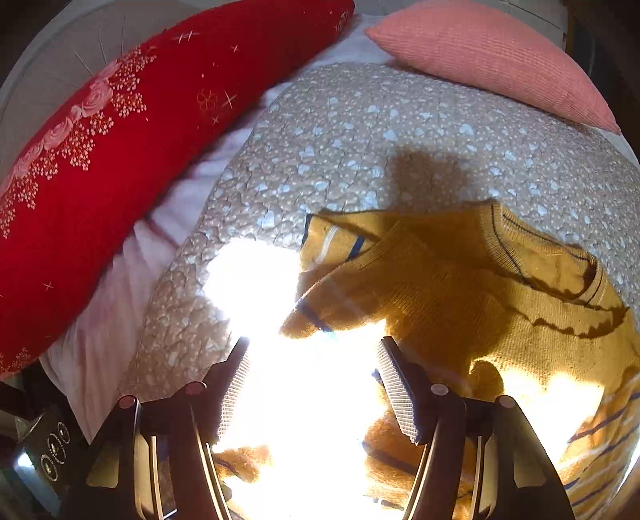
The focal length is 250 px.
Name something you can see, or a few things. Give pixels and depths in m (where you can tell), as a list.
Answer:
- red floral bolster (120, 140)
- small mustard-yellow knitted sweater (460, 288): 0.144 m
- quilted beige bedspread (360, 132): 0.237 m
- striped sleeve cuff (332, 240): 0.174 m
- pink ribbed cushion (488, 60)

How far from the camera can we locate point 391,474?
11.8 centimetres

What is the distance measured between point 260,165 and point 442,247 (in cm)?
20.8

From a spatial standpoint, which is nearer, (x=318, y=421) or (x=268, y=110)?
(x=318, y=421)

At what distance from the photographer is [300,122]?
266 mm

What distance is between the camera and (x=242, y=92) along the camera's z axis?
0.267 metres

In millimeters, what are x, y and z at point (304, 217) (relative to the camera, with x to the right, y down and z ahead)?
(-10, -51, 212)

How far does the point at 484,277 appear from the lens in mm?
144

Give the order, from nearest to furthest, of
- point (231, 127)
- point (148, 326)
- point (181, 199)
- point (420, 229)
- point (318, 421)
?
1. point (318, 421)
2. point (420, 229)
3. point (148, 326)
4. point (181, 199)
5. point (231, 127)

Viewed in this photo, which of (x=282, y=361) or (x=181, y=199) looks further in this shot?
(x=181, y=199)

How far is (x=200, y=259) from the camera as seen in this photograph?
219mm

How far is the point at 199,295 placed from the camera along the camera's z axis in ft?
0.670

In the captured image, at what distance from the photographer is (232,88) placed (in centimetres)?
24.9

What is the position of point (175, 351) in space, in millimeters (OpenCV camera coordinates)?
(-128, 70, 189)

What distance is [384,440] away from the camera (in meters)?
0.131

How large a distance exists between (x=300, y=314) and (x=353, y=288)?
0.117 ft

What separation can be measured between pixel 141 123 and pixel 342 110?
9.55 inches

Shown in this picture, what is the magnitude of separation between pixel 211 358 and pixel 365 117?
0.300 meters
